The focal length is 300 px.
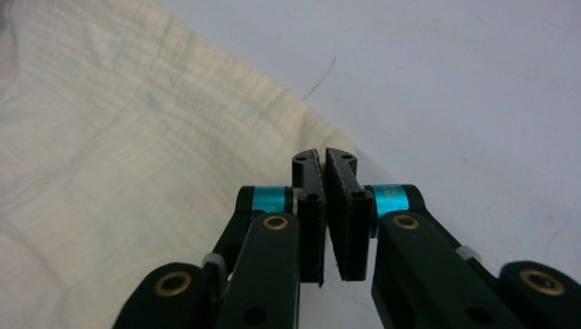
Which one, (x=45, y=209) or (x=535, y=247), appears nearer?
(x=535, y=247)

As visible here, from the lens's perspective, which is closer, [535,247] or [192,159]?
[535,247]

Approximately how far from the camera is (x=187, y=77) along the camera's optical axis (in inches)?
7.25

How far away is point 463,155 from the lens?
14.1cm

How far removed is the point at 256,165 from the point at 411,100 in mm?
88

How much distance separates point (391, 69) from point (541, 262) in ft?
0.373

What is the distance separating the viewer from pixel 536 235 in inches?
4.82

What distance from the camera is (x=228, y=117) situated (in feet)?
0.547

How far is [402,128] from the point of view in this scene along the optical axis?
15.1 centimetres

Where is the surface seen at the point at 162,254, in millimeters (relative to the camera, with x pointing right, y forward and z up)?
(-62, 144, -43)

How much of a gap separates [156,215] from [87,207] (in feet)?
0.140

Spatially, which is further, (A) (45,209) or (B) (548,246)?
(A) (45,209)

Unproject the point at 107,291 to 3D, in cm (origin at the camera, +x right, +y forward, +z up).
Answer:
(-8.7, 14.1, -6.0)

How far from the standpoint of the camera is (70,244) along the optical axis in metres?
0.154

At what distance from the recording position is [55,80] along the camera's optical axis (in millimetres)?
206

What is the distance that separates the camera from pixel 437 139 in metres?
0.146
